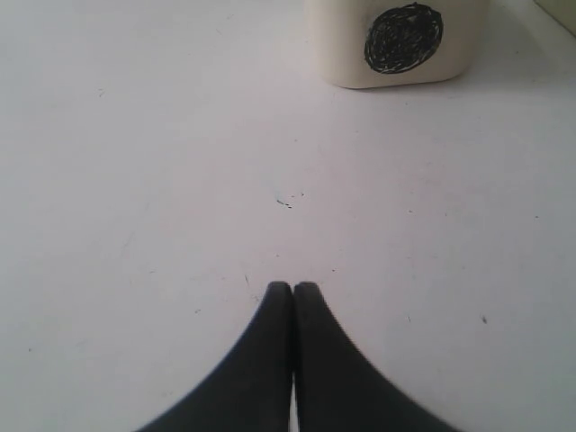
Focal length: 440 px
### In this photo, does the point at (185, 51) lie less than 20 cm from the point the shot was taken from?
1: Yes 2: No
2

### What distance is the point at (218, 220) from the camera at?
1: 53.9 cm 2: 93.6 cm 3: 17.9 cm 4: 31.1 cm
4

### How much is the distance from the point at (565, 314) to the point at (368, 64)?
1: 24.9 cm 2: 11.8 cm
1

### Estimate the distance from the camera to the point at (565, 314).
1: 24.6 cm 2: 17.5 cm
1

### Which is further off, the point at (368, 64) or the point at (292, 237)?
1: the point at (368, 64) 2: the point at (292, 237)
1

### Checking: how far is the point at (161, 270) from my camera right now?
1: 28.2 cm 2: 46.3 cm 3: 17.1 cm 4: 10.4 cm
1

### How far off is the point at (454, 213) from whoever took this picture?
1: 30.4 cm 2: 47.1 cm 3: 72.9 cm
1

